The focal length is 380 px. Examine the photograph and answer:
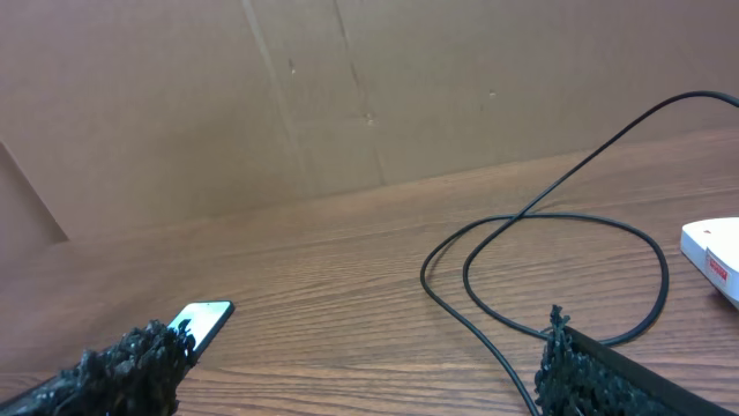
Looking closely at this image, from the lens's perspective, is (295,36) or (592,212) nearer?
(592,212)

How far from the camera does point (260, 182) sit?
713 millimetres

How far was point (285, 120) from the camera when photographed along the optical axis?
0.645 meters

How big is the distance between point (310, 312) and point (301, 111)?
358mm

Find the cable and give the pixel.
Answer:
(543,215)

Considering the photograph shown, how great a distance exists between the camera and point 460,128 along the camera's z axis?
58.8cm

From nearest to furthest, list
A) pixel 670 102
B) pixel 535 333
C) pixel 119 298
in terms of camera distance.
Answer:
pixel 535 333 → pixel 670 102 → pixel 119 298

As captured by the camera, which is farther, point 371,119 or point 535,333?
point 371,119

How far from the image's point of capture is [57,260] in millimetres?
809

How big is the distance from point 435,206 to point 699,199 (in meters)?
0.290

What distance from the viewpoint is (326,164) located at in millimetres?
667

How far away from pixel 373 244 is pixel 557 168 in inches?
11.30

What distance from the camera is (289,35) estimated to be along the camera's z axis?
58.0 centimetres

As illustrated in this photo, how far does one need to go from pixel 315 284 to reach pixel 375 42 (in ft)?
1.190

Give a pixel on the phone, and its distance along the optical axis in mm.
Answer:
[203, 320], 435 mm

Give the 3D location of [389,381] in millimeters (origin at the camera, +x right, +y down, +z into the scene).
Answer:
(19, 142, 301)

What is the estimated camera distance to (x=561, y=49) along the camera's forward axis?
508mm

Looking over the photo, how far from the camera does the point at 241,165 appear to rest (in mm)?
705

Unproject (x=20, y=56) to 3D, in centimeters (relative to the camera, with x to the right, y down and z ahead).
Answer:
(-65.2, -28.3, 70.1)

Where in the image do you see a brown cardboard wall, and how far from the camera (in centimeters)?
(345, 94), 60.3 centimeters
